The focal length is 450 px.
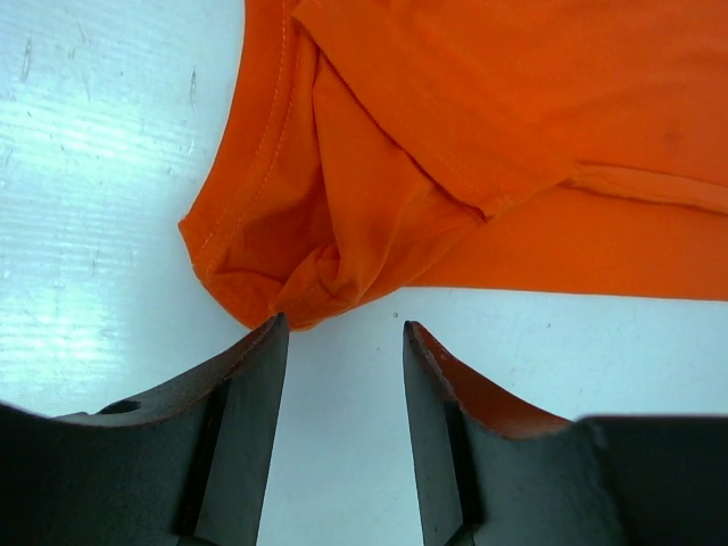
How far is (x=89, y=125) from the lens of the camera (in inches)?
7.64

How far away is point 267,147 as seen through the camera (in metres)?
0.216

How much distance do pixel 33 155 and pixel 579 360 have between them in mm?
357

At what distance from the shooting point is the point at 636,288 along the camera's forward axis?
1.125 feet

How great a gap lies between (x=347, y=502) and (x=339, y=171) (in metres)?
0.201

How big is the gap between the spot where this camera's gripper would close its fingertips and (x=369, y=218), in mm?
93

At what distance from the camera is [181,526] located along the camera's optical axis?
0.072 meters

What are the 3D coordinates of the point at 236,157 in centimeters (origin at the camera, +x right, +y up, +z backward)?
(-6.1, 5.7, -21.3)

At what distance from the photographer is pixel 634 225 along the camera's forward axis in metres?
0.330

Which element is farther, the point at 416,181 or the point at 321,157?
the point at 416,181

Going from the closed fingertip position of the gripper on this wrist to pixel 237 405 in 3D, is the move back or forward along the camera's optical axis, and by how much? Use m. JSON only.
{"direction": "back", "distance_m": 0.057}

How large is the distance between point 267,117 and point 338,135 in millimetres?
37

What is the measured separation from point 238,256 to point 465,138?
0.148 metres

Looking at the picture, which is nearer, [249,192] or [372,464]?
[249,192]

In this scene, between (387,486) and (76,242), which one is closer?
(76,242)

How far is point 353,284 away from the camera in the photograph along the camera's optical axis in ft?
0.643

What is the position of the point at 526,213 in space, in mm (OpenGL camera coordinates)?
(107, 41, -290)

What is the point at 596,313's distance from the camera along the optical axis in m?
0.332

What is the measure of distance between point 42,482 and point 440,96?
0.830 feet

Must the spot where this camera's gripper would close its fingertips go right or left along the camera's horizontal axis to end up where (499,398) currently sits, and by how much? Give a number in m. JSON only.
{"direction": "right", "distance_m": 0.032}

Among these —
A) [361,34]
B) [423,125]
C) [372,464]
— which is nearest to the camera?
[361,34]

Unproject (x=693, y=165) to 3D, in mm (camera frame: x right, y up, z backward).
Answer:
(257, 86, -342)

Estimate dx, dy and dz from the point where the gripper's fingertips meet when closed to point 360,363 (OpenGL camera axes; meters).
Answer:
(0.005, -0.034, -0.115)

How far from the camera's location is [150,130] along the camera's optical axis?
0.203 m

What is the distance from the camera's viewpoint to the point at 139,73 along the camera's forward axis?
0.198 m

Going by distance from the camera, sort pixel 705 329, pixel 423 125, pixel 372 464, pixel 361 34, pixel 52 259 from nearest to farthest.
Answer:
pixel 52 259
pixel 361 34
pixel 423 125
pixel 372 464
pixel 705 329

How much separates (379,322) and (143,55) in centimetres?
17.9
